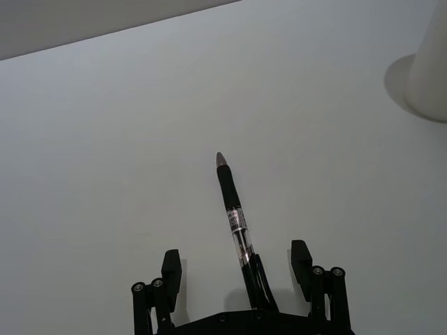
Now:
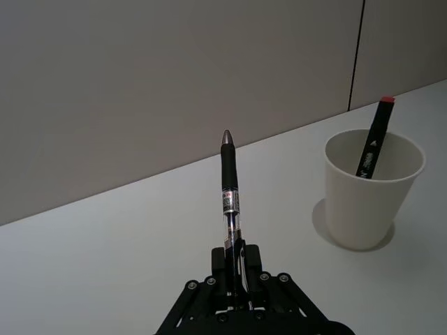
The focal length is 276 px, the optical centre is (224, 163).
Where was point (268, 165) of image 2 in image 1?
[332, 10]
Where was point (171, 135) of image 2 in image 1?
out of view
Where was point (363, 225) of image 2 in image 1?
out of view
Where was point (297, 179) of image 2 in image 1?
[370, 30]
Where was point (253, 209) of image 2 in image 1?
[306, 61]
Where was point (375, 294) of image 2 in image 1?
out of view
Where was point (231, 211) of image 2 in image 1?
moved
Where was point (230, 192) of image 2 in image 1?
moved
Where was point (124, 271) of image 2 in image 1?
[144, 113]
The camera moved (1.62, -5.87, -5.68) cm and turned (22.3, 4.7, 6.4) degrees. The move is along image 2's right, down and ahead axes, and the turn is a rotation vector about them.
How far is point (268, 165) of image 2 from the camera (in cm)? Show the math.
Same point in image 1: (332, 10)
Lens distortion: small
With the camera's turn undone = (332, 10) rotated by (-22.3, -4.7, -6.4) degrees = (285, 124)
Shift in y = 124 - 165 = -41 px
Pixels from centre = 124 - 163 = -39 px
Depth = (focal length * move down - pixels from centre * move ahead) / shift = (276 * (-5.87) - (-39) * (-5.68)) / (-41) = (-1620.12 - 221.52) / (-41) = -1841.64 / (-41) = 44.9 cm
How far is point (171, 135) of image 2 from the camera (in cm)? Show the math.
Same point in image 1: out of view, so can't triangulate
Depth ≈ 42.9 cm
